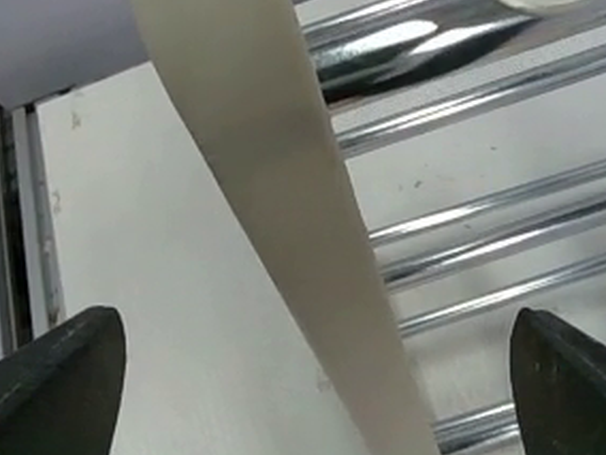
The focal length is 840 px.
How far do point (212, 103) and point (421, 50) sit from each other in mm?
28

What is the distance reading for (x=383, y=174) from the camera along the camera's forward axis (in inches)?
20.49

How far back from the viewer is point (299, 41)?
97mm

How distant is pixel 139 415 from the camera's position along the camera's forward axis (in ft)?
1.565

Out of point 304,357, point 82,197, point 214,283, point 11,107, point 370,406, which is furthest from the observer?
point 11,107

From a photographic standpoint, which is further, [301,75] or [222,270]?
[222,270]

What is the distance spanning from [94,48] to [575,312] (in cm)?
41.2

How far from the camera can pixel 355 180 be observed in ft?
1.717

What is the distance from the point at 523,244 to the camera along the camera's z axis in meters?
0.474

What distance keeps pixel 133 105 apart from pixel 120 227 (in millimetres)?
102

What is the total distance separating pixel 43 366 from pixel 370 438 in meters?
0.102

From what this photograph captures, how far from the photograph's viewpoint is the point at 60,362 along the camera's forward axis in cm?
11.7

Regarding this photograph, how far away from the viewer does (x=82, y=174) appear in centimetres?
58.0

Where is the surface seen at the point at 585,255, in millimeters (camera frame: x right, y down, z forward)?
(157, 15, 463)

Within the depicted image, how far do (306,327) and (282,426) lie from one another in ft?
1.057

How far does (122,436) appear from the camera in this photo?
1.552ft

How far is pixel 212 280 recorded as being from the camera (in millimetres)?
511

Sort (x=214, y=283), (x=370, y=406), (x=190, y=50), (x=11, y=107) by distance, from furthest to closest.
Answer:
(x=11, y=107) > (x=214, y=283) > (x=370, y=406) > (x=190, y=50)

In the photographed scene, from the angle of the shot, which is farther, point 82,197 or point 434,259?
point 82,197

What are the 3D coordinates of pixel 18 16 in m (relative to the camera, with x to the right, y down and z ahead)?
(-0.207, -0.154, 0.610)

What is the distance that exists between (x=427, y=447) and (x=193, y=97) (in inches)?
5.47

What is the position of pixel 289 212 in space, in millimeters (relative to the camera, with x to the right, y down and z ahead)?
(-2, -2, 117)

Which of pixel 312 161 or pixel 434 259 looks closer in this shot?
pixel 312 161
